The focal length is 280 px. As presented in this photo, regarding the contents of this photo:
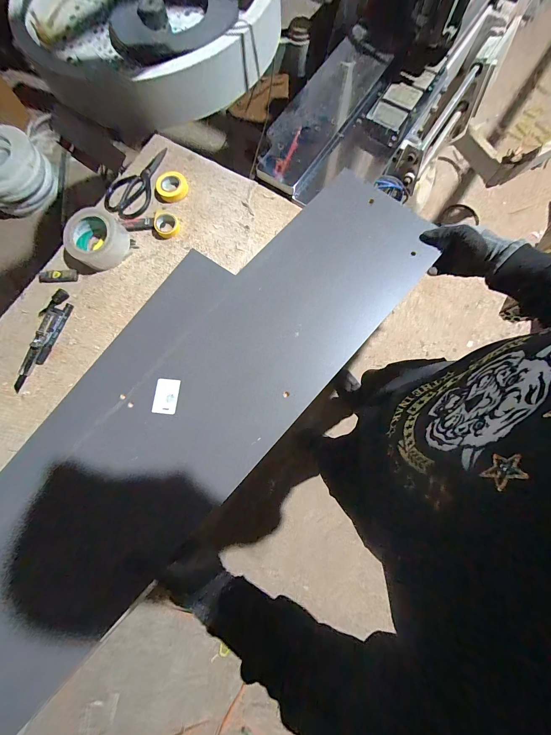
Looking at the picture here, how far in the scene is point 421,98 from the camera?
0.711 m

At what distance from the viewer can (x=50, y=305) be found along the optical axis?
0.575 m

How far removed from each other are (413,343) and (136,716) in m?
2.163

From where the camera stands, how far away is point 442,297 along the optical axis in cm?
174.5

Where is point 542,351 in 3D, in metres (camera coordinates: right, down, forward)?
(0.223, -0.013, 0.233)

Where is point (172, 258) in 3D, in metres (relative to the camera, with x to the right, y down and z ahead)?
(-0.220, -0.234, 0.595)

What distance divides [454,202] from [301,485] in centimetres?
215.8

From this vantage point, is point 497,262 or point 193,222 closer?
point 497,262

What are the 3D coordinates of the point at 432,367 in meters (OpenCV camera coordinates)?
(0.308, 0.000, 0.546)

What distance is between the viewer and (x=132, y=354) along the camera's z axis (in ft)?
1.686

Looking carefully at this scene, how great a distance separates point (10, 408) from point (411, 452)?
70.3 cm

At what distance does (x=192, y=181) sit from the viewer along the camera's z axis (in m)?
0.631

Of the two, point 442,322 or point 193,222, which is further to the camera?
point 442,322

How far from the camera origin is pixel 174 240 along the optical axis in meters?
0.602

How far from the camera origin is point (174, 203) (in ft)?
2.029

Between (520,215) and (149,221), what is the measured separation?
7.772 feet

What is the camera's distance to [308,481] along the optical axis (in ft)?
4.684

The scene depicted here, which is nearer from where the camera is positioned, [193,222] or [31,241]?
[193,222]

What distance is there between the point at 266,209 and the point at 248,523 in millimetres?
1314

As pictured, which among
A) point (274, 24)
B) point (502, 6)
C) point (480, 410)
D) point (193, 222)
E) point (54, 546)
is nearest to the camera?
point (480, 410)

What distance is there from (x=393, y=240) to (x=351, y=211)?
4.09 inches

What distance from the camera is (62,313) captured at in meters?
0.571

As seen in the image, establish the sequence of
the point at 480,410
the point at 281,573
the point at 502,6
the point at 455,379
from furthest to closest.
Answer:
the point at 281,573 → the point at 502,6 → the point at 455,379 → the point at 480,410
